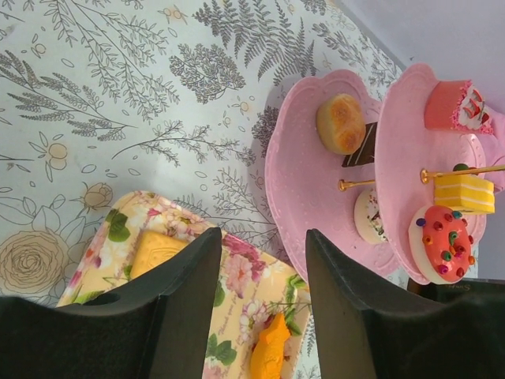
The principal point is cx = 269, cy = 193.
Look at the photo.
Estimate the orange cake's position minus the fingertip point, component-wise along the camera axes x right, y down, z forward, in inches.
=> 0.2, 4.8, 5.7
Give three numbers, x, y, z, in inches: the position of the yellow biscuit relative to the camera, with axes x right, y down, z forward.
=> -3.3, 1.6, 9.6
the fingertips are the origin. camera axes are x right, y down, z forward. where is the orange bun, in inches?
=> 3.0, -3.6, 8.1
